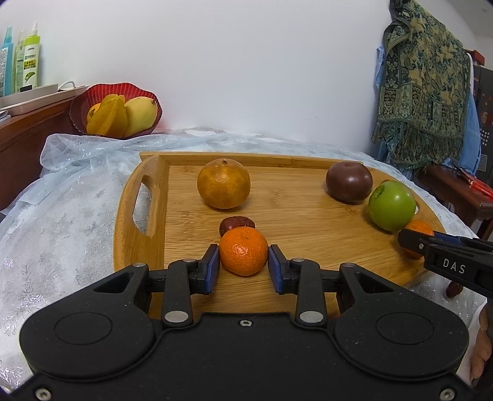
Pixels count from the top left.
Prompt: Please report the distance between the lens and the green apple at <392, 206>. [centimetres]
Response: 21.2

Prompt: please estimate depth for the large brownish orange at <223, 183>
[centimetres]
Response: 21.1

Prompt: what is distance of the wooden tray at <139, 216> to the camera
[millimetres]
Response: 204

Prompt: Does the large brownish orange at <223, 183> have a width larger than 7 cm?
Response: Nope.

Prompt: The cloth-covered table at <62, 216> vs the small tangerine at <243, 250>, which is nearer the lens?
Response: small tangerine

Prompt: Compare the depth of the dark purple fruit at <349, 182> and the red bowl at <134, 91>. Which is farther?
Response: red bowl

